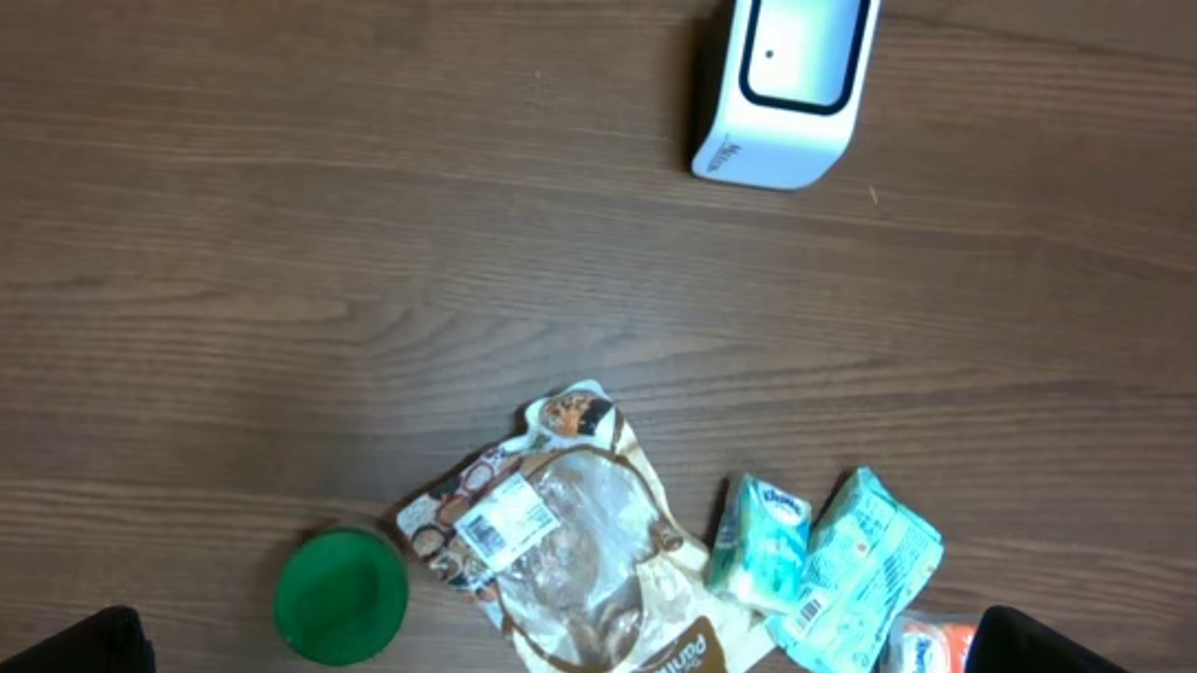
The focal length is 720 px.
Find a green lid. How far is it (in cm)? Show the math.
Location: (340, 596)
Edges: (320, 662), (363, 533)
Size in pixels = √((363 − 320)² + (662 − 533)²) = 136 px
Physical size ≈ 6.7 cm
Depth = focal length × physical size ÷ size in pixels = 720 × 6.7 ÷ 136 = 35.5 cm
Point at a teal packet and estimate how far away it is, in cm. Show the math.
Location: (761, 541)
Edges: (747, 604), (777, 489)
Size in pixels = √((777 − 747)² + (604 − 489)²) = 119 px
Physical size ≈ 7.3 cm
Depth = focal length × physical size ÷ size in pixels = 720 × 7.3 ÷ 119 = 44.2 cm
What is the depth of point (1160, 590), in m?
0.510
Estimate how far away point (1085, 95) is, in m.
0.539
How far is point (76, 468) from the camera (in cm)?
42.0
